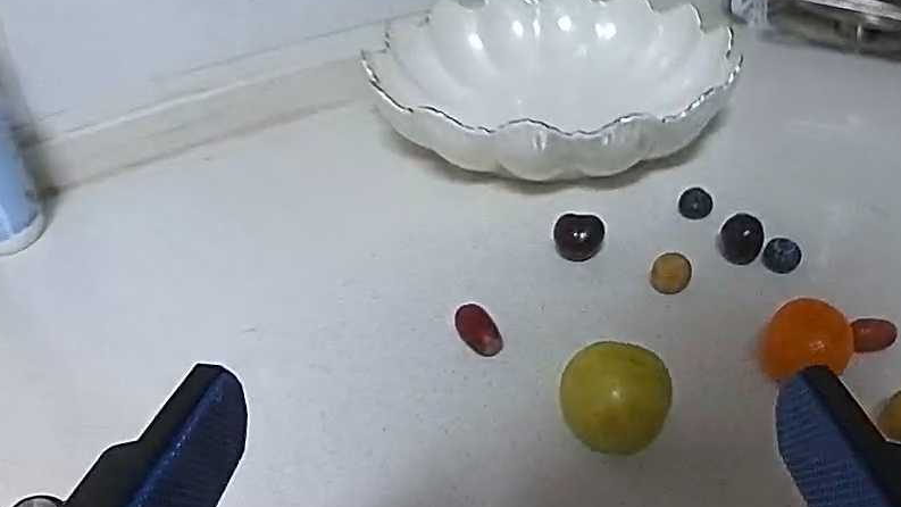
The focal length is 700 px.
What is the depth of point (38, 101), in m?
0.491
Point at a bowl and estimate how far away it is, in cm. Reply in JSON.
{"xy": [565, 84], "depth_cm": 60.4}
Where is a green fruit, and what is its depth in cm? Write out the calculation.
Location: (616, 387)
Endpoints: (560, 398), (670, 398)
Apparent size = 670 − 560 = 110 px
Actual size ≈ 4.6 cm
Distance = focal length × actual size / apparent size = 700 × 4.6 / 110 = 29.3 cm
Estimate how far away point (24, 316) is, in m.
0.377
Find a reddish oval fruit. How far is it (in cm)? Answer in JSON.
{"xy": [476, 325], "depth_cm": 35.1}
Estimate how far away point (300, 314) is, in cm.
38.1
